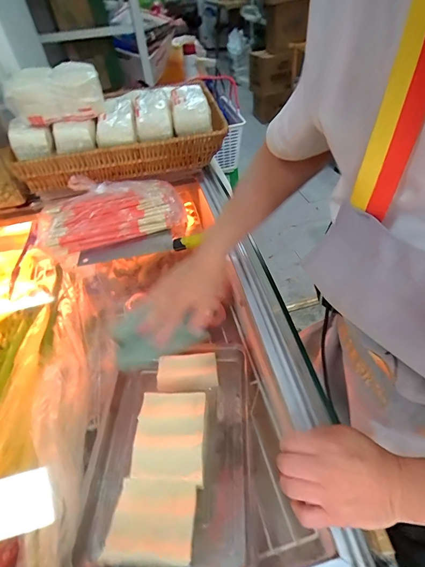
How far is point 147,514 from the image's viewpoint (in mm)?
479

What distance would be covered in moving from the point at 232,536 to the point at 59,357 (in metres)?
0.446

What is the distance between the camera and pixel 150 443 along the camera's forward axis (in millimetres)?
550

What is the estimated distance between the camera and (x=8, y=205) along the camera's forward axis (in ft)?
2.239

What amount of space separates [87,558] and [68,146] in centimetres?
67.7

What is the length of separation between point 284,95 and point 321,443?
8.144 ft

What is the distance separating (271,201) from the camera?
426 millimetres

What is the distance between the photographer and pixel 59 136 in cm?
56.1

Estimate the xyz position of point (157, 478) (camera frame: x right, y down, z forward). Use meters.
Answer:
(-0.089, 0.315, 0.516)

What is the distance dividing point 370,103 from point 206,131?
437mm

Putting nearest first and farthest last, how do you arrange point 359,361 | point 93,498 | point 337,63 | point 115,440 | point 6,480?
1. point 337,63
2. point 359,361
3. point 93,498
4. point 115,440
5. point 6,480

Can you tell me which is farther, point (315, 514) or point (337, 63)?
point (315, 514)

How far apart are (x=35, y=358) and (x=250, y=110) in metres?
2.431

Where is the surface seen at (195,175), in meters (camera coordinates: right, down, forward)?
(-0.039, -0.251, 0.742)

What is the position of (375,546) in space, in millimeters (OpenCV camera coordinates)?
(151, 243, 295)

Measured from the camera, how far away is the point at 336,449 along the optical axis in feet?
0.960

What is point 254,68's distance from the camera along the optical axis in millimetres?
2232

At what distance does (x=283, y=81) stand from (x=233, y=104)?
1139 mm

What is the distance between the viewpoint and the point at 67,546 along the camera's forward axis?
1.533 feet

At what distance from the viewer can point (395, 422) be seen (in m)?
0.360

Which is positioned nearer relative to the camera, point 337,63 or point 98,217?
point 337,63

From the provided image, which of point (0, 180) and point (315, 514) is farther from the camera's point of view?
point (0, 180)

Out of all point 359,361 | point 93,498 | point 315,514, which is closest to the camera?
point 315,514
